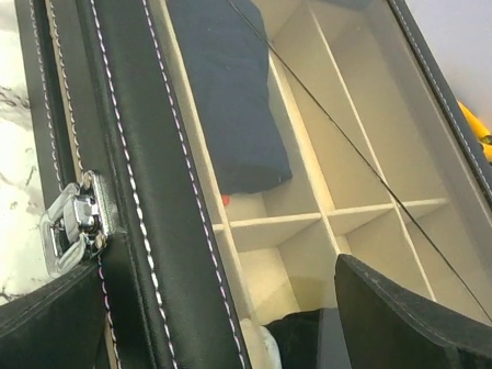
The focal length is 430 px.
- What's the distance between the gripper's fingertips and the dark blue fabric roll?
- approx. 0.133 m
- What's the distance from the claw tips to the cream garment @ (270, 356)?
- approx. 0.051 m
